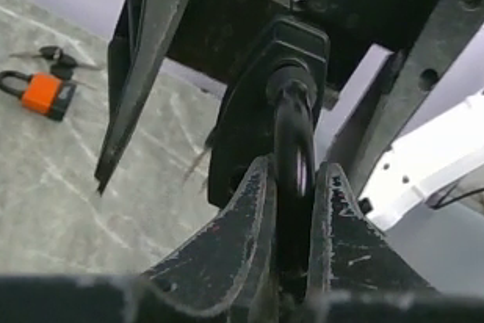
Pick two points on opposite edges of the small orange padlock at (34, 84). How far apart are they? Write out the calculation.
Actual size ≈ 3.8 cm
Edge pixels: (26, 107), (40, 72)
Size in the image = √((40 − 26)² + (107 − 72)²) = 38 px
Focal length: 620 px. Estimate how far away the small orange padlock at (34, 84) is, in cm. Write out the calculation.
Distance from the camera = focal length × actual size ÷ size in the image = 620 × 3.8 ÷ 38 = 62.0 cm
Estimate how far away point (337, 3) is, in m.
0.24
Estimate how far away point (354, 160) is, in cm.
22.1
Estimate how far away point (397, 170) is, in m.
0.55
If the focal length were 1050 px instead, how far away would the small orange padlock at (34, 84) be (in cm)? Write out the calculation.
Distance from the camera = focal length × actual size ÷ size in the image = 1050 × 3.8 ÷ 38 = 105.0 cm
